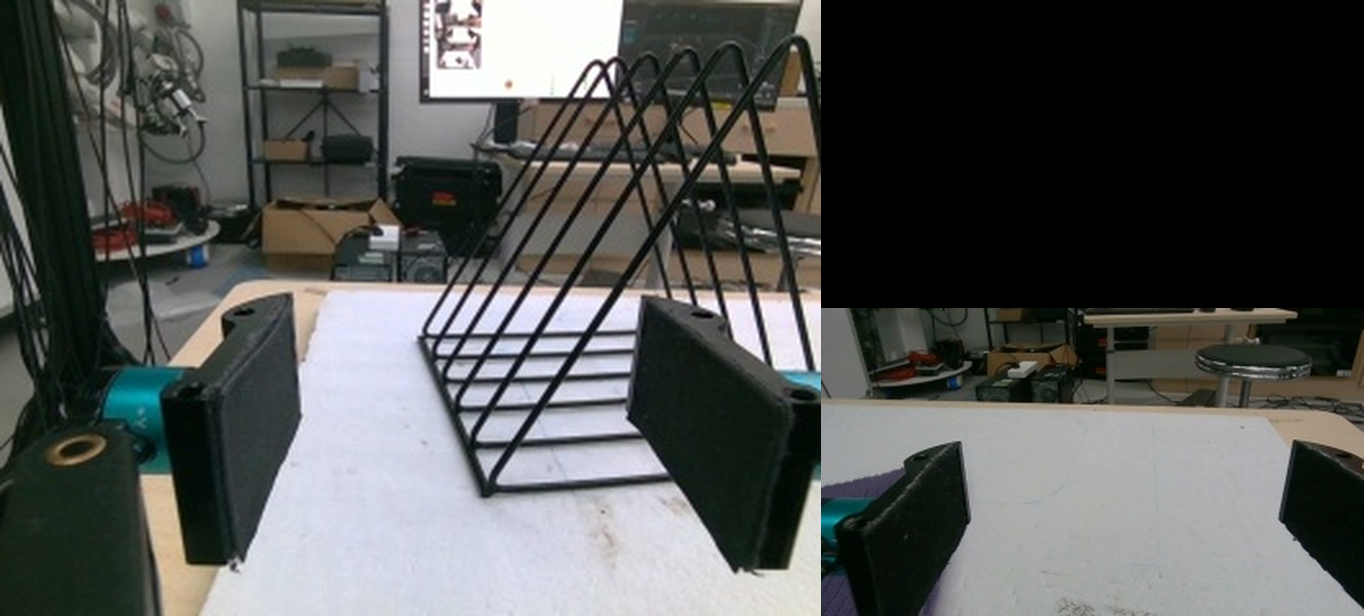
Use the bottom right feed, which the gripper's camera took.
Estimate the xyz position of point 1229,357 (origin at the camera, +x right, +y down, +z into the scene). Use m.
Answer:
(0.391, -0.299, 1.021)

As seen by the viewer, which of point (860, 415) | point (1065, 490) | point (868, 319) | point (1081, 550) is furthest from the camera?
point (868, 319)

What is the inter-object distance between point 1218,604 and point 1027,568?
10.4 centimetres

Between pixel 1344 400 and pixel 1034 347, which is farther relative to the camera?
pixel 1034 347

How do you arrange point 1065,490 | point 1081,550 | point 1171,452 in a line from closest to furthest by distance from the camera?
1. point 1081,550
2. point 1065,490
3. point 1171,452

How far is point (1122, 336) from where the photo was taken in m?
2.552

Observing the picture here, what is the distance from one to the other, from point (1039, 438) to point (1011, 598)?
0.202 meters

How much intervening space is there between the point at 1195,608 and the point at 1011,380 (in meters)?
1.598

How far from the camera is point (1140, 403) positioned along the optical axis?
2.372 meters

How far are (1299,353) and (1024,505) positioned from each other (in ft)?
3.461

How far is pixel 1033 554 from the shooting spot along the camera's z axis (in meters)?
0.220

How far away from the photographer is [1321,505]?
0.283 ft

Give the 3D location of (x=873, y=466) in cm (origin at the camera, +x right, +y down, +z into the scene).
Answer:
(-20.0, 0.5, 32.6)

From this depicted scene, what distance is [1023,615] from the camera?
183mm

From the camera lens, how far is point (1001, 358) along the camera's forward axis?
2577 mm

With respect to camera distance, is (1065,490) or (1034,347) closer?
(1065,490)

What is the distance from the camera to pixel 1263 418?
15.76 inches

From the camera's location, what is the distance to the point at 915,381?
2.584 m

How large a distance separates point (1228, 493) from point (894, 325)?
3.029 meters

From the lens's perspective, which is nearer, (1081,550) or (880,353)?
(1081,550)

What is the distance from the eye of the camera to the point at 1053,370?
6.122 feet

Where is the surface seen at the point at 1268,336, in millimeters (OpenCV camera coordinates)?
(1110, -791, 2259)

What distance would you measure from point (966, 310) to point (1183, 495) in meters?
3.419
